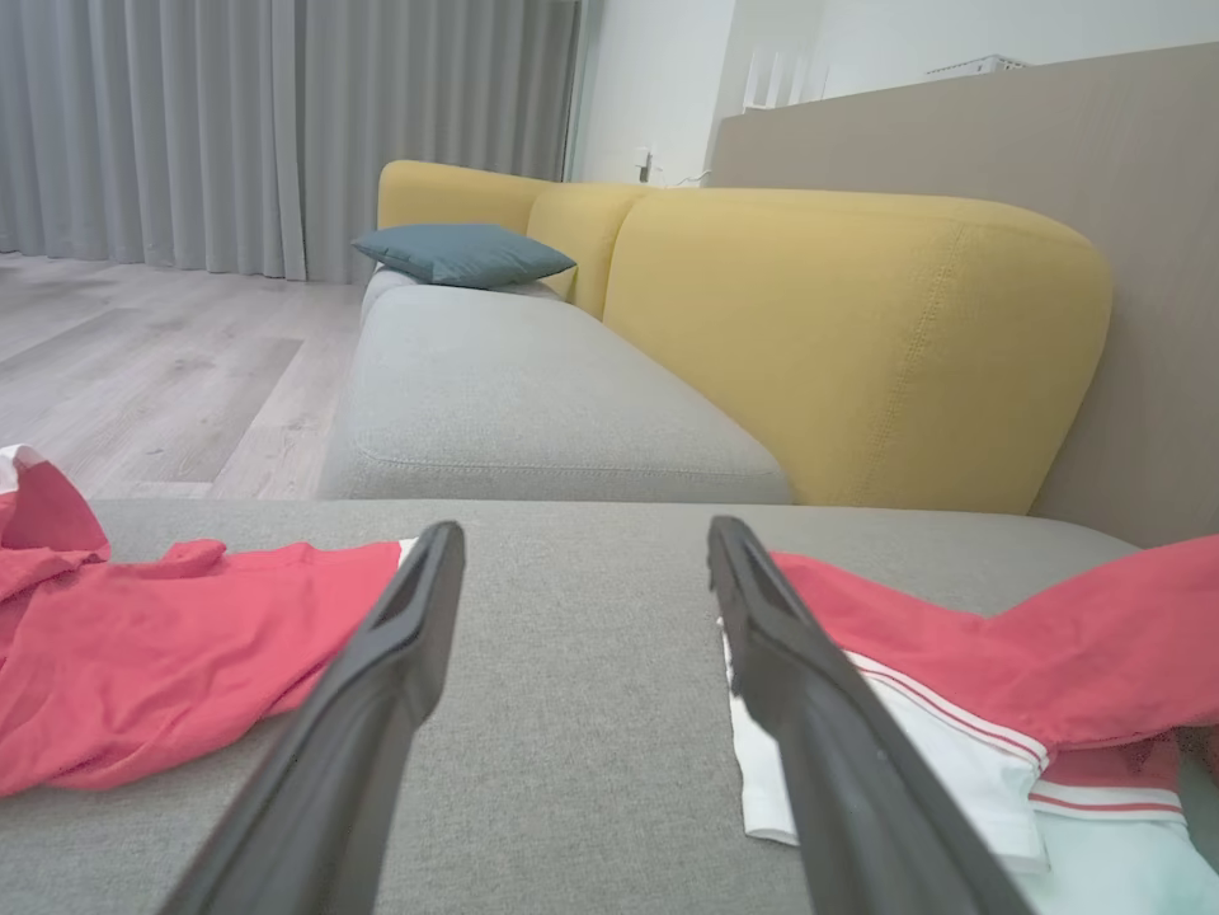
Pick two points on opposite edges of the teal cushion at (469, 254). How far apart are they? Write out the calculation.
Real span: about 64.4 cm
Edges: (354, 247), (576, 262)
Span in the image = sqrt((576 - 354)^2 + (262 - 247)^2) = 223 px
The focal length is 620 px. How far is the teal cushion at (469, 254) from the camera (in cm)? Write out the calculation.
Depth = focal length * real span / span in the image = 620 * 64.4 / 223 = 179.0 cm
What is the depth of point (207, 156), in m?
3.04
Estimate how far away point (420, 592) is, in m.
0.09
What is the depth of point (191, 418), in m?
1.47
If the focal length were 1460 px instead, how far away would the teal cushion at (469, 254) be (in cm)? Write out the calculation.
Depth = focal length * real span / span in the image = 1460 * 64.4 / 223 = 421.6 cm
